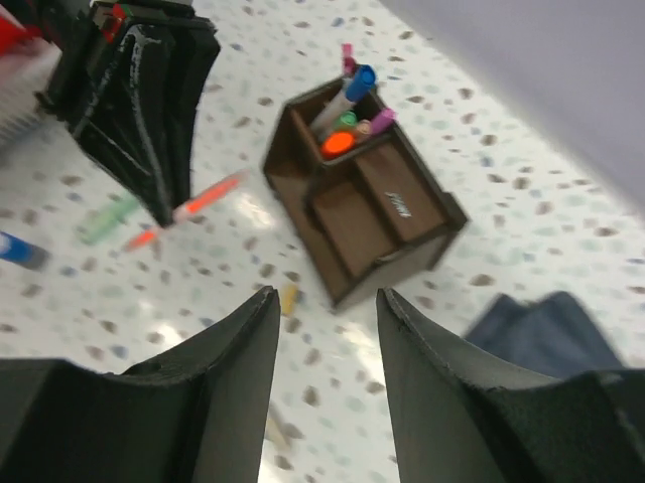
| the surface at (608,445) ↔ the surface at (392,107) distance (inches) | 21 |
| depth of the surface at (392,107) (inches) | 21 |
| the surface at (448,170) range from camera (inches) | 20 |
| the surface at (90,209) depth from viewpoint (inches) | 20 |
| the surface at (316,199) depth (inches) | 16 |
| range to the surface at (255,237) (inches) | 19 |
